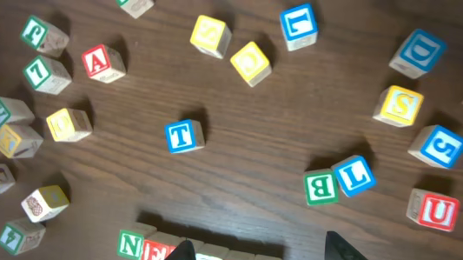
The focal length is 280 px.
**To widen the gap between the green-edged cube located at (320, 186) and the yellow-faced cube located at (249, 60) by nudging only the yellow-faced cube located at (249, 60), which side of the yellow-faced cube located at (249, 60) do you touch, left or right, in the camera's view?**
Right

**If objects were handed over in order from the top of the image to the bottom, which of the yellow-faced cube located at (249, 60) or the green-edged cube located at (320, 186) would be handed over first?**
The yellow-faced cube

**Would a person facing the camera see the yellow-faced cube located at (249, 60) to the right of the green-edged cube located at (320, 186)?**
Yes

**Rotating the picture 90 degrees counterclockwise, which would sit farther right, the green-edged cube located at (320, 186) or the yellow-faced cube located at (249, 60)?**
The green-edged cube

